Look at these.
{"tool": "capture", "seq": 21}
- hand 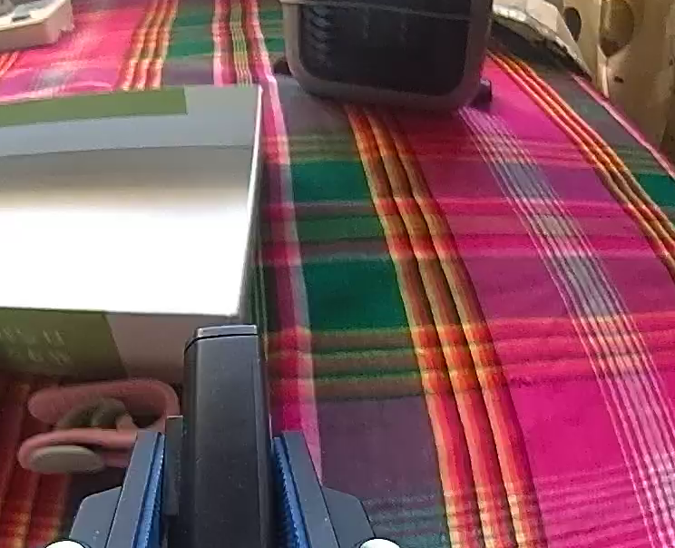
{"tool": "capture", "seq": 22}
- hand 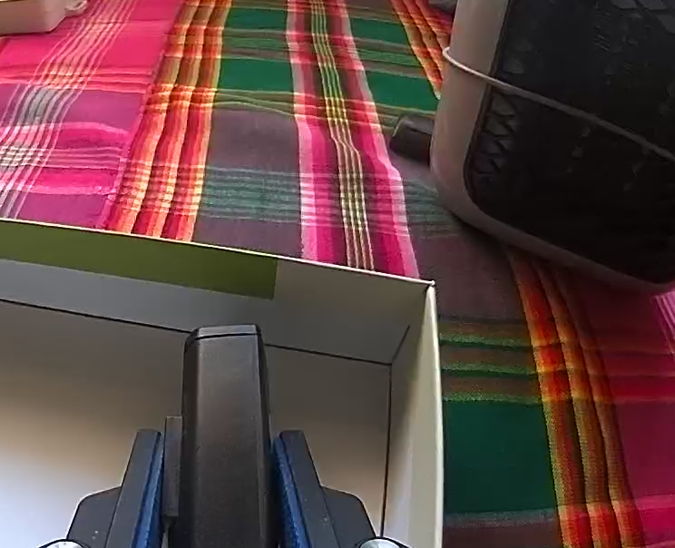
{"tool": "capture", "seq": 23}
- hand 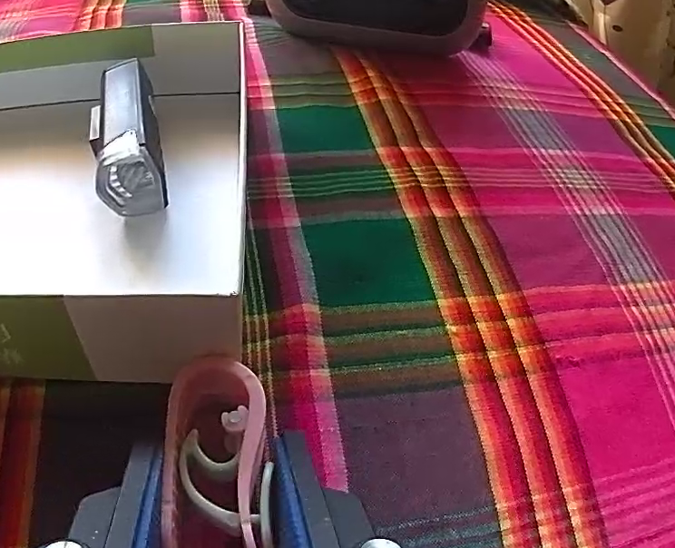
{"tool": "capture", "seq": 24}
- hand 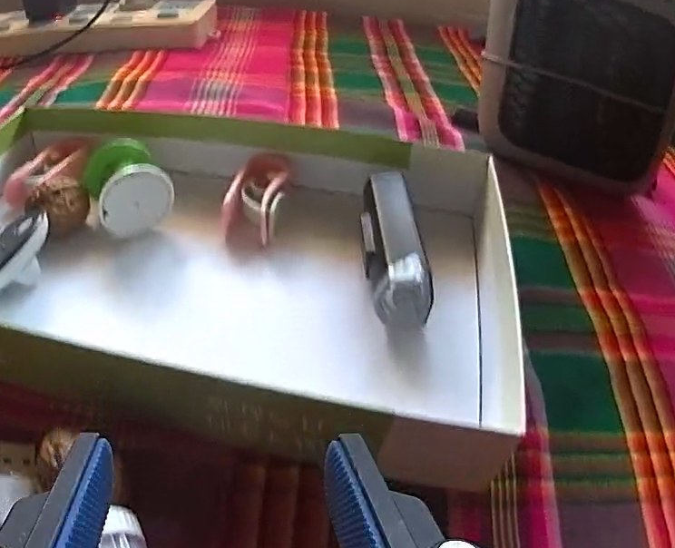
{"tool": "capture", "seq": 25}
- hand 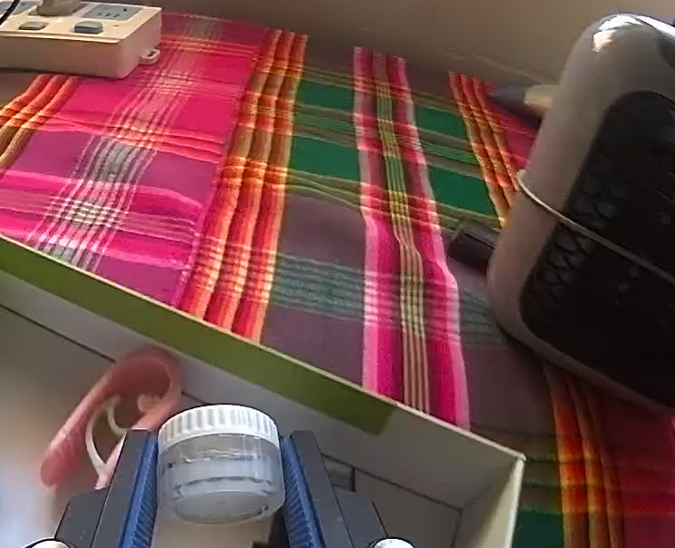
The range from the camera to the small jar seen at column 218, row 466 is 10.2 cm.
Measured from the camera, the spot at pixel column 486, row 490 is 14.4 cm away.
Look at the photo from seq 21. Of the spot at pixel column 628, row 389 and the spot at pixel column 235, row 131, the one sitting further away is the spot at pixel column 235, row 131.
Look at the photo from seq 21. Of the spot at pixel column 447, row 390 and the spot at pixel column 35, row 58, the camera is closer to the spot at pixel column 447, row 390.
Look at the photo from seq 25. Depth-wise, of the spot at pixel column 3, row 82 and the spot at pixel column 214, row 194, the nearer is the spot at pixel column 214, row 194.
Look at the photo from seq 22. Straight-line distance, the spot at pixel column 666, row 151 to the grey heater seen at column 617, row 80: 2.7 cm.
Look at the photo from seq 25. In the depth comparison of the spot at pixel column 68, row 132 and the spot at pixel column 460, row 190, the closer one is the spot at pixel column 68, row 132.
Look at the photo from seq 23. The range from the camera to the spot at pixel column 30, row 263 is 15.6 cm.
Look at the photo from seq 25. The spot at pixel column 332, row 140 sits 30.0 cm from the camera.
